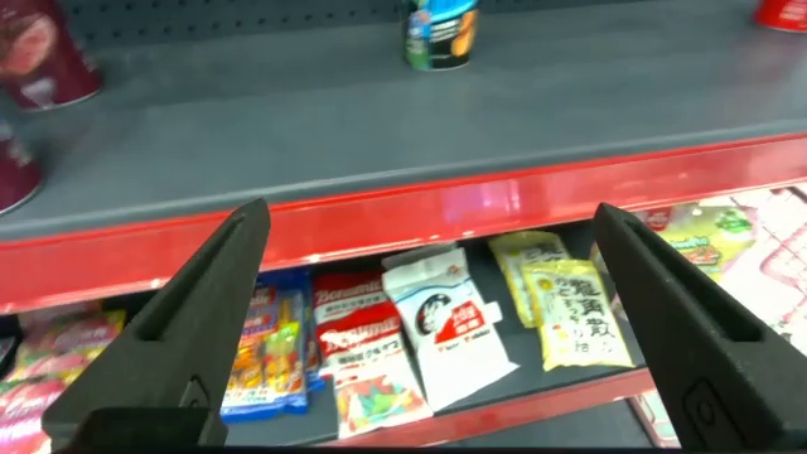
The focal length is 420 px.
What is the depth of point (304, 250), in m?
0.260
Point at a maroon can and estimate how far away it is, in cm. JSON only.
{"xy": [48, 77], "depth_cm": 32.9}
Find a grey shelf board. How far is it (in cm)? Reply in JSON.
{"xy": [290, 115], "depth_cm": 32.6}
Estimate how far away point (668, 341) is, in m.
0.096
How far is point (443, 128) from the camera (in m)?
0.307
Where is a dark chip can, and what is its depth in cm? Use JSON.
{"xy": [438, 19], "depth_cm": 34.9}
